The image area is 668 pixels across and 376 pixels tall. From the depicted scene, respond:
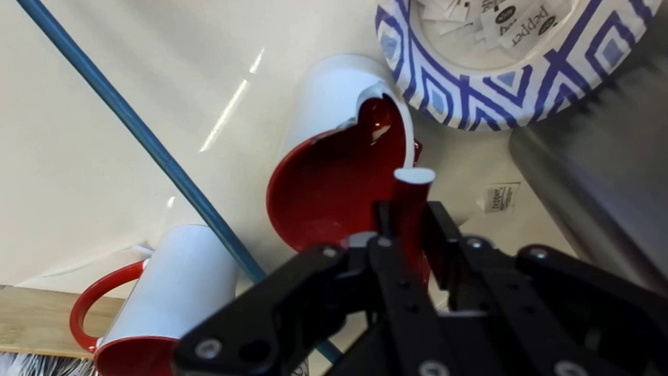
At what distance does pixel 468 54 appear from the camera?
0.243 m

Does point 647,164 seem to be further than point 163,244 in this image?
No

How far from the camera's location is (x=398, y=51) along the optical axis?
0.211 meters

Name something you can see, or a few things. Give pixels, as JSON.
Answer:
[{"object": "blue cable", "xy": [140, 133]}]

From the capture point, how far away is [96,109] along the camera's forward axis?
0.265 meters

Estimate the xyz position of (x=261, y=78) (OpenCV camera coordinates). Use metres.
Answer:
(-0.049, -0.074, 0.255)

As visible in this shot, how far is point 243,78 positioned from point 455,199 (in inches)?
7.81

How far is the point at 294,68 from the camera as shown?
252mm

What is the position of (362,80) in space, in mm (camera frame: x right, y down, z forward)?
(15, -59, 208)

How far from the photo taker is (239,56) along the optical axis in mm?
245

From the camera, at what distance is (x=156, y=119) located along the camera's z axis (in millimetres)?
271

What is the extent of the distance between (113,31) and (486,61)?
232 millimetres

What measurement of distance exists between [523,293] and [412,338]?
0.116 feet

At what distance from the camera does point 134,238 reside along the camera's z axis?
34.5cm

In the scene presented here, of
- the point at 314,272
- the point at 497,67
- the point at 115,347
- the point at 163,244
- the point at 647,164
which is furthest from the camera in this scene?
the point at 163,244

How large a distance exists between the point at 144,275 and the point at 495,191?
29.4cm

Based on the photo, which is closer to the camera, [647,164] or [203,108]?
[647,164]

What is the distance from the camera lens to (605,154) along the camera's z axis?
22.8cm
